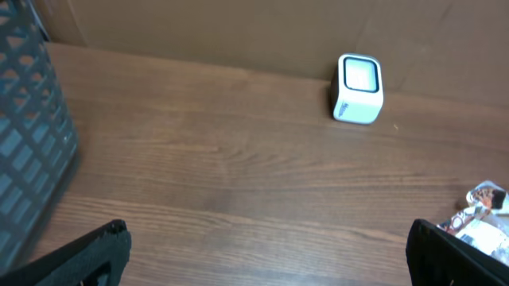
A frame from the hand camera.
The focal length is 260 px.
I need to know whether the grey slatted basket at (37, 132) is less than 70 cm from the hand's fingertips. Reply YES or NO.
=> YES
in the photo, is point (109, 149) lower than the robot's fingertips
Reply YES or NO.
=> NO
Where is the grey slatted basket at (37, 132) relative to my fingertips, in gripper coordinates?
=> 24.0 cm to the left, 4.0 cm down, 18.7 cm forward
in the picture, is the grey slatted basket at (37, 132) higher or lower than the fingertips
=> higher
